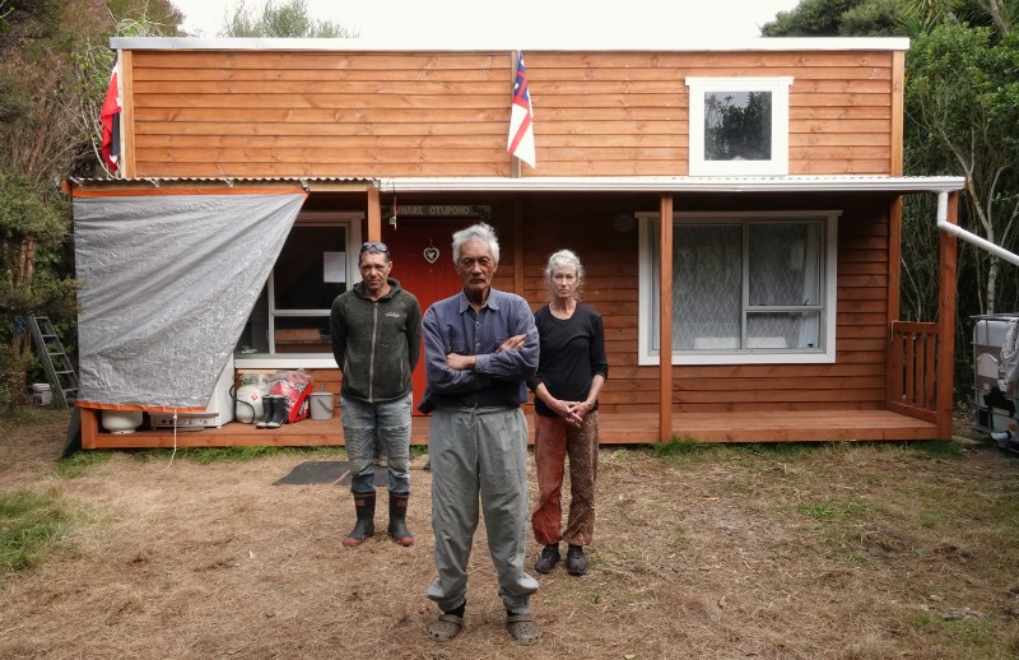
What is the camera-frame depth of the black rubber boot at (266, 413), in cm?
789.5
